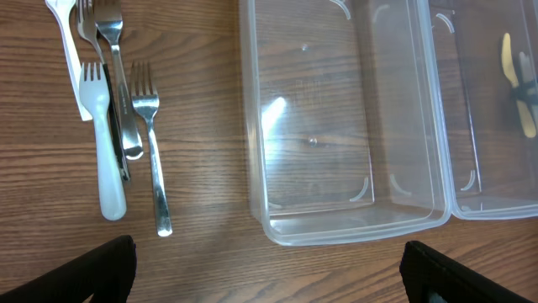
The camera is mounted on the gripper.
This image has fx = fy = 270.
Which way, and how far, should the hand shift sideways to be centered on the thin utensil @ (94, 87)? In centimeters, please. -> 17.0 cm left
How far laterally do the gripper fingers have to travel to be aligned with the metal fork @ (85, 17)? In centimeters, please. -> 18.7 cm left
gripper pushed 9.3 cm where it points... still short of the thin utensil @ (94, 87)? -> yes
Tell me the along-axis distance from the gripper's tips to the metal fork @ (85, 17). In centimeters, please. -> approx. 23.5 cm
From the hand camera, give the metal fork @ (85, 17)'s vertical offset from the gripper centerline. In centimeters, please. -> 7.5 cm up
